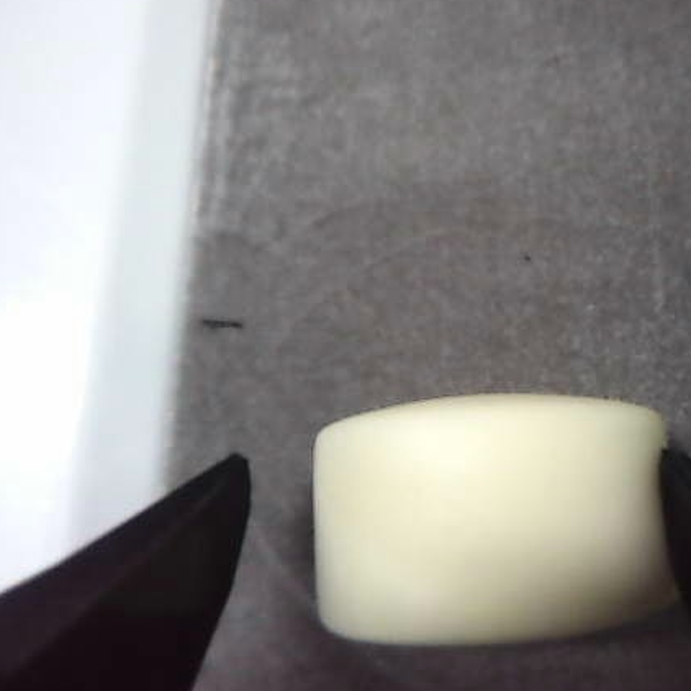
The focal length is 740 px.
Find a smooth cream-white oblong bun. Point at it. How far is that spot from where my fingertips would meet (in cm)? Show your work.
Where the fingertips would meet: pixel (457, 477), depth ≈ 12.3 cm
Smooth cream-white oblong bun: pixel (483, 519), depth ≈ 10.2 cm
Forward = object depth - fingertip depth = 10.2 - 12.3 = -2.1 cm
Right of the fingertips ≈ 0.3 cm
Down from the fingertips ≈ 0.1 cm
Distance = sqrt(forward^2 + right^2 + down^2) = sqrt((-2.1)^2 + 0.3^2 + 0.1^2) = 2.1 cm
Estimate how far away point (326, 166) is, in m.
0.153
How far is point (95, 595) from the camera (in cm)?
8.0
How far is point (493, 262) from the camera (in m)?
0.149
